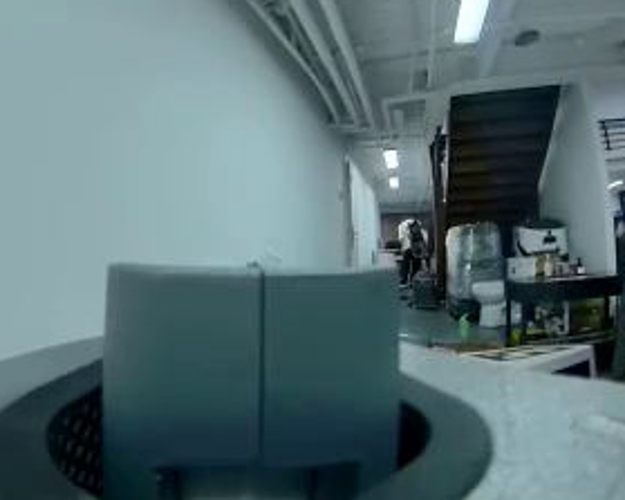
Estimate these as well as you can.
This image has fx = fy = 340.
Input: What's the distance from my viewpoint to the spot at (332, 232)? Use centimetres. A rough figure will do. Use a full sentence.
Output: The camera sees the spot at (332, 232) at a depth of 386 cm.
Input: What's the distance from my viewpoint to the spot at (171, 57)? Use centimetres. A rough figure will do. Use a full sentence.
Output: The camera sees the spot at (171, 57) at a depth of 107 cm.
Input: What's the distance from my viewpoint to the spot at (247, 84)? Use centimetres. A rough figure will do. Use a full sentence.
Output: The camera sees the spot at (247, 84) at a depth of 172 cm.
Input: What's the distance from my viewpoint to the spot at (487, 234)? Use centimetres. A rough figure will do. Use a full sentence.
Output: The camera sees the spot at (487, 234) at a depth of 387 cm.
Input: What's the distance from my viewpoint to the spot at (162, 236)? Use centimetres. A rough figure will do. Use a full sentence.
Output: The camera sees the spot at (162, 236) at a depth of 112 cm.
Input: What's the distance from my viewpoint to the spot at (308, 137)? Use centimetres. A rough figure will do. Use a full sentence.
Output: The camera sees the spot at (308, 137) at a depth of 292 cm.
